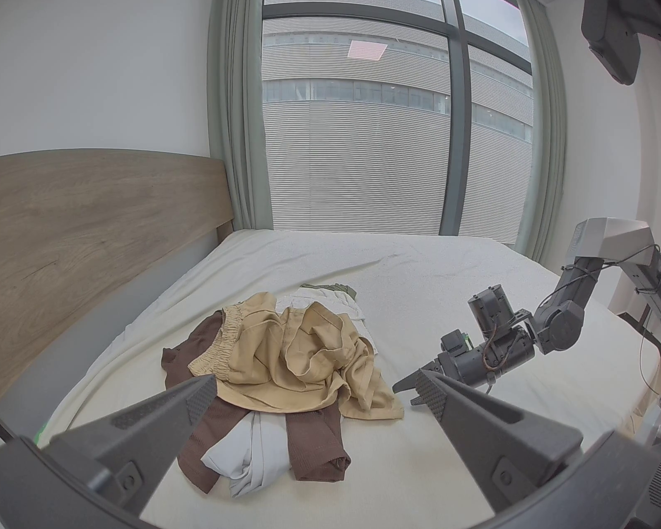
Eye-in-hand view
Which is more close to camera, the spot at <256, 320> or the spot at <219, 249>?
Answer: The spot at <256, 320>.
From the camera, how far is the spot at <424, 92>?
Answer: 125.1 centimeters.
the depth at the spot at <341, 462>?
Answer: 21.2 centimeters.
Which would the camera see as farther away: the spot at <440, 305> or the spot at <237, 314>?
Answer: The spot at <440, 305>.
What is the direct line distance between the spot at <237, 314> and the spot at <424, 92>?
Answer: 182.5 centimeters.
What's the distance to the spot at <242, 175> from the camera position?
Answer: 119.9 centimeters.
